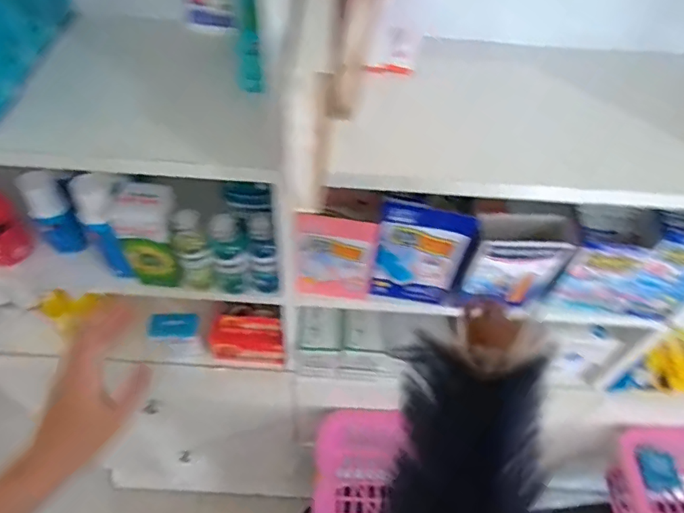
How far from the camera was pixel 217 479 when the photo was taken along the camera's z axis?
3.974ft

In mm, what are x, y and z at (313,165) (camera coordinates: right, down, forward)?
(-23, -73, 397)

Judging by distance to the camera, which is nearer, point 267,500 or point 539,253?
point 539,253

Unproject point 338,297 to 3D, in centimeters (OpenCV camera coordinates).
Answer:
(-0.5, 5.2, 62.4)

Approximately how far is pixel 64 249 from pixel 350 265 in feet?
1.229

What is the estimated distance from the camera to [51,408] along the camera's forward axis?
1.326 feet

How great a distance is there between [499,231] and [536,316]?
6.75 inches

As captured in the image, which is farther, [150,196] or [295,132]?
[150,196]

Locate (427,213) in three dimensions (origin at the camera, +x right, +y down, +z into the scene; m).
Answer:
(0.090, -0.046, 0.527)

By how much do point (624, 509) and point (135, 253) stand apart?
3.009ft

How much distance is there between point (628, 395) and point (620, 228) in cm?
60.8

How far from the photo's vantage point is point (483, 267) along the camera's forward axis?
0.559m

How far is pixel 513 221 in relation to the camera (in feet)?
1.781

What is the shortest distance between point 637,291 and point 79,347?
60.6cm

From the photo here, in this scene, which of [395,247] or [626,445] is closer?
[395,247]

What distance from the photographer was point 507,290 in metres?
0.600

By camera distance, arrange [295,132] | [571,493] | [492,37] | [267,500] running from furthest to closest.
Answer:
[267,500] → [571,493] → [492,37] → [295,132]

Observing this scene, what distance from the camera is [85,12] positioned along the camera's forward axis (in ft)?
2.005

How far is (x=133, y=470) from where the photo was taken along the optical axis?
1241 mm

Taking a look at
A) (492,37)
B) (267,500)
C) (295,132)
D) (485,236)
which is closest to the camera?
(295,132)

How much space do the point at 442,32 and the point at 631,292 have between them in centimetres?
38.4

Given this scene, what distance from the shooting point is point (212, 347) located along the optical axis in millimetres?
772

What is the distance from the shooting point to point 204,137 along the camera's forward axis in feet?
2.676
